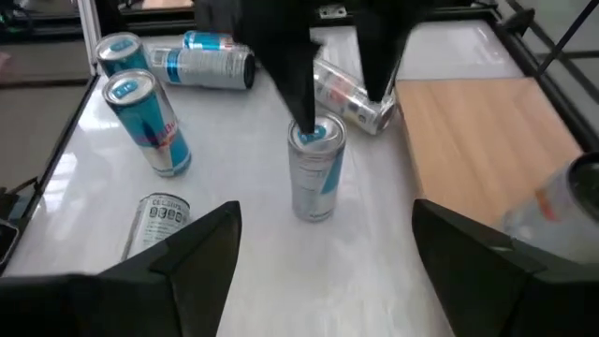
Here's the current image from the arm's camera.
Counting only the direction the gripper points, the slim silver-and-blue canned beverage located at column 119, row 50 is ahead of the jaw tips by 0.269 m.
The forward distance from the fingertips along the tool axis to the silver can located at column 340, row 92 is 0.327 m.
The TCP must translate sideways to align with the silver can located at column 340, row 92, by 0.046 m right.
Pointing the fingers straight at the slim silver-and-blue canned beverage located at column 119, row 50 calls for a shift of 0.214 m left and 0.059 m up.
